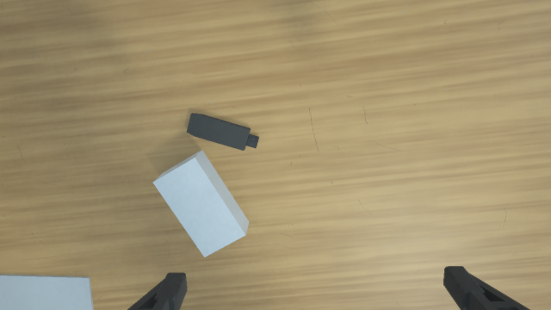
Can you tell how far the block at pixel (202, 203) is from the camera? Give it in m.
around 0.26m
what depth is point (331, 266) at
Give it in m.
around 0.29m
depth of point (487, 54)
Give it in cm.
around 25cm
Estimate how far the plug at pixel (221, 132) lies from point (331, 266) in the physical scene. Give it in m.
around 0.12m
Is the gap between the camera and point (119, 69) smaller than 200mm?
no
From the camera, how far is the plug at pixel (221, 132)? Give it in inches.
around 10in
